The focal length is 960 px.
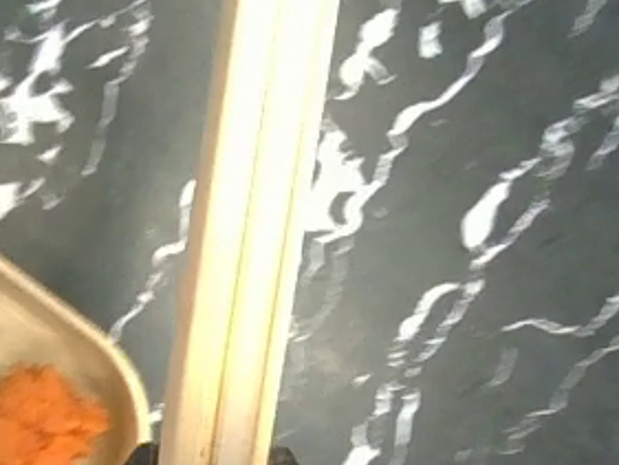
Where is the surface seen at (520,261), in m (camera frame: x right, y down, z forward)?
(0.077, 0.011, 0.354)

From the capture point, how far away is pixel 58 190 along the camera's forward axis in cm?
30.8

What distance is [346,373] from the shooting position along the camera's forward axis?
0.332 m

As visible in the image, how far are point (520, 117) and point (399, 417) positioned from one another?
11.7 centimetres

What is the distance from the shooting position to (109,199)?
312mm

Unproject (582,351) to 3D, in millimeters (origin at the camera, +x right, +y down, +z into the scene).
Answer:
(102, 45, 359)

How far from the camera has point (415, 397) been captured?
0.339 meters

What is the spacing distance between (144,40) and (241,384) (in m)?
0.242

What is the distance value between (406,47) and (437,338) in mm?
103

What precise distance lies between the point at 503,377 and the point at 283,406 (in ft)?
0.275

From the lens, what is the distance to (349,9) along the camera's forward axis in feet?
1.118

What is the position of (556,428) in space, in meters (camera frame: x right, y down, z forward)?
(0.092, 0.073, 0.354)

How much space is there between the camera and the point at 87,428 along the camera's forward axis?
27.2 centimetres

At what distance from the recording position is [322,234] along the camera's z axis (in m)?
0.332

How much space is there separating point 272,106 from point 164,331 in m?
0.230

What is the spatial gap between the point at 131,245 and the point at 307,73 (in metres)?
0.227

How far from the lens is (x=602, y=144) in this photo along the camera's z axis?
36.7 centimetres

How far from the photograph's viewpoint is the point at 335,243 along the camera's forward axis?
334 mm
